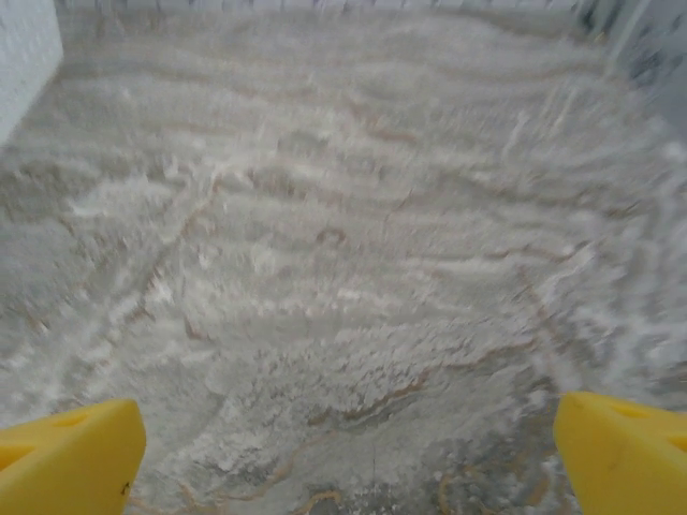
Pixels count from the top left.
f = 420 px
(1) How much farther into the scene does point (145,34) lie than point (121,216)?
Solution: I'd say 11.3 cm.
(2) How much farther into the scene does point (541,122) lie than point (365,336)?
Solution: I'd say 9.6 cm.
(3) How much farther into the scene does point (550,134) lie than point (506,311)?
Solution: I'd say 8.0 cm.
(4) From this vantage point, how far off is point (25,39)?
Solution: 25.0 cm.
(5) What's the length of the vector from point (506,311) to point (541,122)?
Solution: That's roughly 15.6 cm.
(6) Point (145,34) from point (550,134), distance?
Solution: Roughly 31.9 cm in a straight line.
